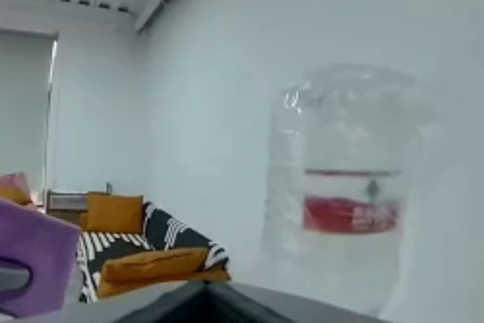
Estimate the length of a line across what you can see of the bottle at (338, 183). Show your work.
Physical span ≈ 24.0 cm
Endpoints: (267, 170), (408, 197)
Span in the image = √((408 − 267)² + (197 − 170)²) = 144 px
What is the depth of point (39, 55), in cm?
308.7
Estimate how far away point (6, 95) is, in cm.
289.8
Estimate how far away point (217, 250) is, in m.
1.56
